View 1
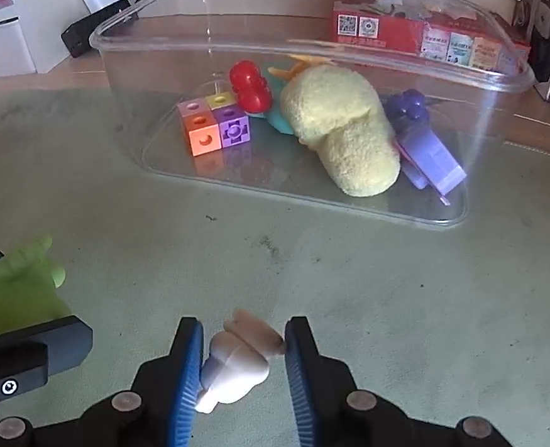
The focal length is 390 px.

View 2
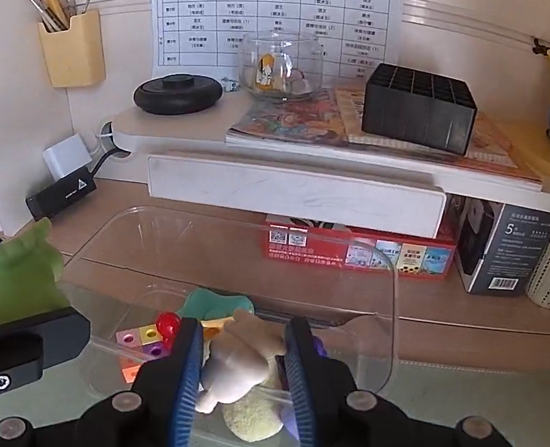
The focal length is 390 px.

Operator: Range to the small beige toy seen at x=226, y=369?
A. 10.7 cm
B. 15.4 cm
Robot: A. 10.7 cm
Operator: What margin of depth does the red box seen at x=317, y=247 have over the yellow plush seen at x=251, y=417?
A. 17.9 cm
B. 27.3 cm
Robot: A. 17.9 cm
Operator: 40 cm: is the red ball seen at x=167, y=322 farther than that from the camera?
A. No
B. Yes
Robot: A. No
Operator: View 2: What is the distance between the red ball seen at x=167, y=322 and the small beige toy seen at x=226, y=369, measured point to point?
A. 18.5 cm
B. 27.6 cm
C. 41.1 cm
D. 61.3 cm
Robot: A. 18.5 cm
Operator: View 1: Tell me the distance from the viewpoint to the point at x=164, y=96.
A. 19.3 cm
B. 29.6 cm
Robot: A. 19.3 cm
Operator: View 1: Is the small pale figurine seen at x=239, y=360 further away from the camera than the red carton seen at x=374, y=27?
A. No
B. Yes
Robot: A. No
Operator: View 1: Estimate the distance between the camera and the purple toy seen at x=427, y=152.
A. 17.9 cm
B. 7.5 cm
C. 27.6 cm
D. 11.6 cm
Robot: A. 17.9 cm
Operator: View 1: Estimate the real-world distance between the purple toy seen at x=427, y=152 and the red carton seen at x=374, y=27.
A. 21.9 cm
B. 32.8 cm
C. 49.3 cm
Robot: A. 21.9 cm
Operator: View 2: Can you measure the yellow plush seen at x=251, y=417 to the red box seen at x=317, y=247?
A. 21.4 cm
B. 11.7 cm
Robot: A. 21.4 cm
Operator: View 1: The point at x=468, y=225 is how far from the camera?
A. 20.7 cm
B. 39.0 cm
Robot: A. 20.7 cm
